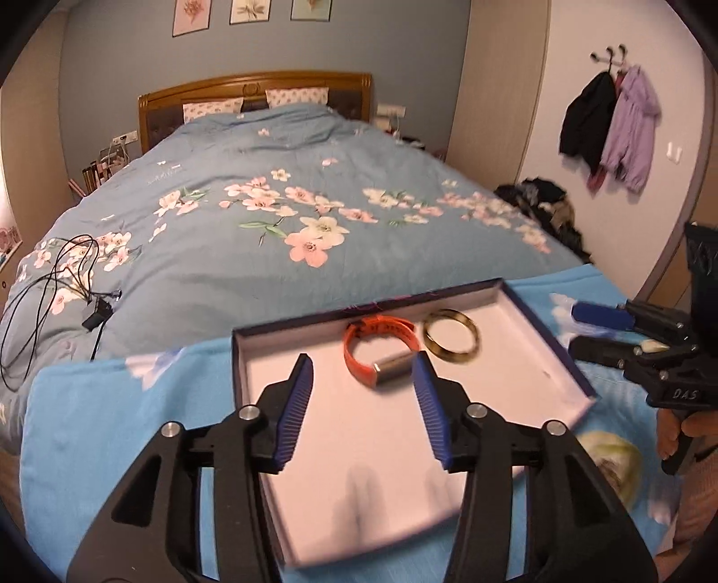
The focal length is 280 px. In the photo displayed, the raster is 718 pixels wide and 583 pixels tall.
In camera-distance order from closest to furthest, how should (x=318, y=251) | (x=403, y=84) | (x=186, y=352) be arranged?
(x=186, y=352) → (x=318, y=251) → (x=403, y=84)

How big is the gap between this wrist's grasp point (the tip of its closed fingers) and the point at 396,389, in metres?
0.102

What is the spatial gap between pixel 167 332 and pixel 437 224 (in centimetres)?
60.1

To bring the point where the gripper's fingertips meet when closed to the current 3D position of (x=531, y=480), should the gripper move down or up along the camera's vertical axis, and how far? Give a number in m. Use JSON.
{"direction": "down", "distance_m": 0.020}

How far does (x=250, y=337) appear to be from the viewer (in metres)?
0.216

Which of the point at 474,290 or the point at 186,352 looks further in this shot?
the point at 474,290

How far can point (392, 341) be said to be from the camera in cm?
25.3

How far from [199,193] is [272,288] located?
39.3 centimetres

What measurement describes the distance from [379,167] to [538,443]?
1.039 m

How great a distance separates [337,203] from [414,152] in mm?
735

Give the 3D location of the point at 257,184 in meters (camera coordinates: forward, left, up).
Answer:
(0.627, 0.264, 0.264)

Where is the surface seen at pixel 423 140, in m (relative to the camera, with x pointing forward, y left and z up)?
(2.244, -0.567, 1.375)

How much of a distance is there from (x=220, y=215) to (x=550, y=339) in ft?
1.837

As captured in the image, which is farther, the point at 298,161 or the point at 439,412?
the point at 298,161

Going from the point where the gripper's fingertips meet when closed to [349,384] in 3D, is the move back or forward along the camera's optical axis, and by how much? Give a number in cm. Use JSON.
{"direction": "forward", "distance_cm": 8.6}

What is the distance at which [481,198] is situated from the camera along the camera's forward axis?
33.56 inches

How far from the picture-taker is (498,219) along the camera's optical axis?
73.5 centimetres

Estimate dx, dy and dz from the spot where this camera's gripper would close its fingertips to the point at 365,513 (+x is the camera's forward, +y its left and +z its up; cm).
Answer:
(0.8, -0.3, -11.4)

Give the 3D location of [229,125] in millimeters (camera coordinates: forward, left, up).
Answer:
(1312, 799, 985)

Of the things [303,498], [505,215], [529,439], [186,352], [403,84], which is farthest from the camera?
[403,84]

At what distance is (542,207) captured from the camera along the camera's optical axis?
51.54 inches

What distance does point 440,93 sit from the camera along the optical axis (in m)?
1.939

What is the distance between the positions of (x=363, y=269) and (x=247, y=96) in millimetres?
1859

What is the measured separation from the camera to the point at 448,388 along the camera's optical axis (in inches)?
3.49

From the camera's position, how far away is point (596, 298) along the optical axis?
1.142 ft

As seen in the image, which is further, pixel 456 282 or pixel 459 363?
pixel 456 282

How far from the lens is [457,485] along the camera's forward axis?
0.156m
